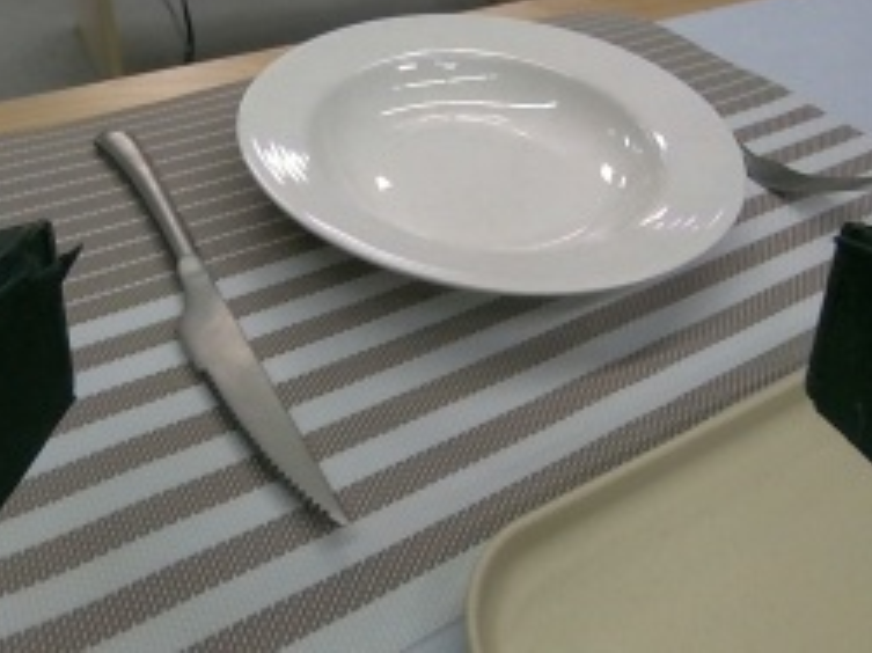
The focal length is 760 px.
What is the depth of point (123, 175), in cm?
35.0
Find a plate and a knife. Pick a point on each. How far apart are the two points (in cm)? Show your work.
Plate: at (491, 147), depth ≈ 36.2 cm
Knife: at (220, 342), depth ≈ 26.5 cm
Difference across the image ≈ 13.8 cm
Depth difference = 36.2 - 26.5 = 9.7 cm
Total distance = √(difference across the image² + depth difference²) = √(13.8² + 9.7²) = 16.9 cm
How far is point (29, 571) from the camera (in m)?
0.204
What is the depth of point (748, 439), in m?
0.241
